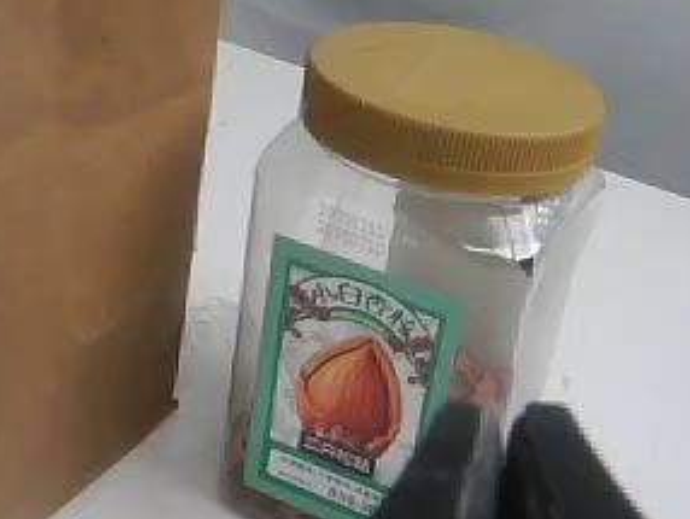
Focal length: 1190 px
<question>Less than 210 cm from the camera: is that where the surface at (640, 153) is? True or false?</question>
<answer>true</answer>
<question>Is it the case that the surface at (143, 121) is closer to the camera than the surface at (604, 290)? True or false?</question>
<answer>true</answer>
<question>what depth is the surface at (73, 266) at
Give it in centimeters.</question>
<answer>about 36.2 cm</answer>
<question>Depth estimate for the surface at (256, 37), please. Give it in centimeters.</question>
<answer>about 94.2 cm</answer>
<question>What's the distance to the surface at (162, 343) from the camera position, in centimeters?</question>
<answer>about 43.3 cm</answer>
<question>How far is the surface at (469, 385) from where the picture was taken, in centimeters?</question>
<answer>about 35.5 cm</answer>
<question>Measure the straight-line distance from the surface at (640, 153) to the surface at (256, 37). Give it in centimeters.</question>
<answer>about 31.7 cm</answer>
